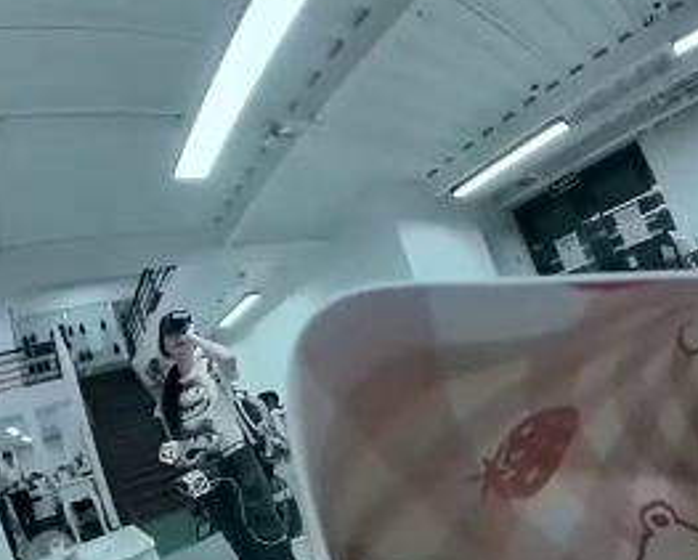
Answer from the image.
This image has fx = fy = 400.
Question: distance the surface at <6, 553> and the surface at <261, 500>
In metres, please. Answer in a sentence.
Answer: The direct distance between the surface at <6, 553> and the surface at <261, 500> works out to 2.16 metres.

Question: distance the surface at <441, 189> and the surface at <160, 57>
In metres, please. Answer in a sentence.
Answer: The direct distance between the surface at <441, 189> and the surface at <160, 57> works out to 3.09 metres.

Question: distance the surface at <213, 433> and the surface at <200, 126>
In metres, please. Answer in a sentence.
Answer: The direct distance between the surface at <213, 433> and the surface at <200, 126> works out to 1.43 metres.

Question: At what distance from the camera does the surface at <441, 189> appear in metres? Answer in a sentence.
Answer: The surface at <441, 189> has a depth from the camera of 4.29 metres.

